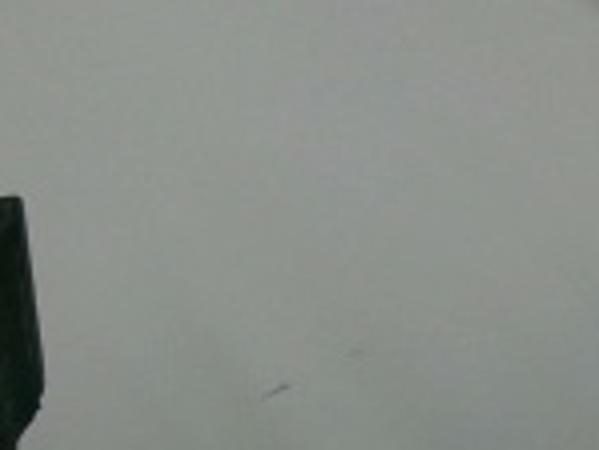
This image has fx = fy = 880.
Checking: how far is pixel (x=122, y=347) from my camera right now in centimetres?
19.5
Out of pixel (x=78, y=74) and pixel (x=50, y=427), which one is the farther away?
pixel (x=78, y=74)
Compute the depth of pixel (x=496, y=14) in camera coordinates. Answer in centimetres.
26.4
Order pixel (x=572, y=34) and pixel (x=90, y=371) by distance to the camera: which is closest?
pixel (x=90, y=371)
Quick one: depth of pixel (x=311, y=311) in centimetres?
20.0
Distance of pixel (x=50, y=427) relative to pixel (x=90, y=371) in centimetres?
1.4
